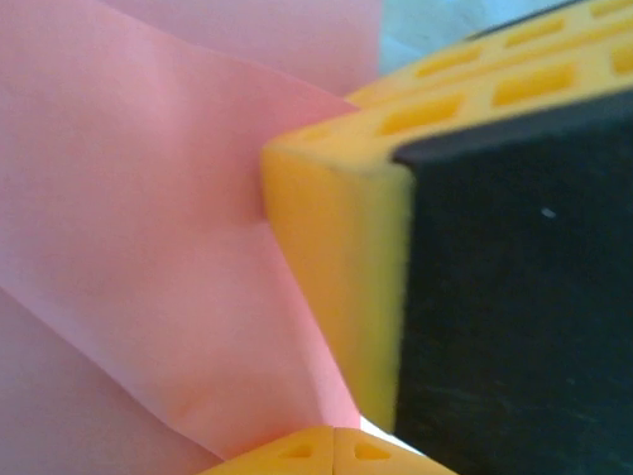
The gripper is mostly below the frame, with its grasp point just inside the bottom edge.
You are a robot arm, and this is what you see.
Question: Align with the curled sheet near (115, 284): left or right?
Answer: left

